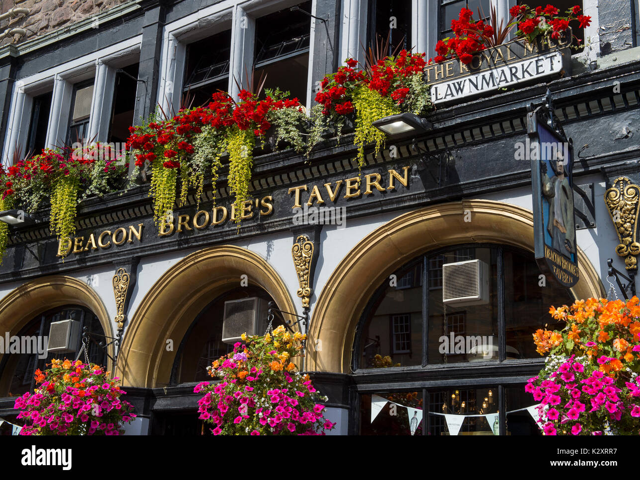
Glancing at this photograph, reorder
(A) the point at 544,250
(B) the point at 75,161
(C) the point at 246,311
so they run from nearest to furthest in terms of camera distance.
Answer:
(A) the point at 544,250 < (C) the point at 246,311 < (B) the point at 75,161

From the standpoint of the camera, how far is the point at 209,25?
40.3ft

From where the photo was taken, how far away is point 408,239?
902 centimetres

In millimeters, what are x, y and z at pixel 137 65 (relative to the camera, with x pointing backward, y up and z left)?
(-14012, 3252, 3409)

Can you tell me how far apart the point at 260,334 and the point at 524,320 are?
11.9 feet

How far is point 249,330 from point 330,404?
1.80 m

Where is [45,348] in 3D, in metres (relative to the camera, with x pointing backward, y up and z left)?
(-12.65, -1.82, 4.62)

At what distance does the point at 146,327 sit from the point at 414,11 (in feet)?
19.3

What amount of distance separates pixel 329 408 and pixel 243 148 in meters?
3.69

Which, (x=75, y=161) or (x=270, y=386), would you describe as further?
(x=75, y=161)

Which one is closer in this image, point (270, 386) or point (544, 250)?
point (544, 250)

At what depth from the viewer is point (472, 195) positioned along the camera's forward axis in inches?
338

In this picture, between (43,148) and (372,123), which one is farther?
(43,148)

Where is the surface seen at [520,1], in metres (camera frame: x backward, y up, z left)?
(-10.36, 3.29, -2.77)

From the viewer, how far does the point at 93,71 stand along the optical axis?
1398 cm

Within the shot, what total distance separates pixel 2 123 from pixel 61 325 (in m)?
4.92

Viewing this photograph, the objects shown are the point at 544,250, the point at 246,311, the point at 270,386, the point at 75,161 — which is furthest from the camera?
the point at 75,161

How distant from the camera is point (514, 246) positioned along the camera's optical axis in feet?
28.0

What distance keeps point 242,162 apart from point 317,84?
1.52 m

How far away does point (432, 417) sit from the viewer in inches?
333

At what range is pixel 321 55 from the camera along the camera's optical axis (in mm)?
10633

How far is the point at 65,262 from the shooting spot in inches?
482

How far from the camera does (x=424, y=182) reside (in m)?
8.95
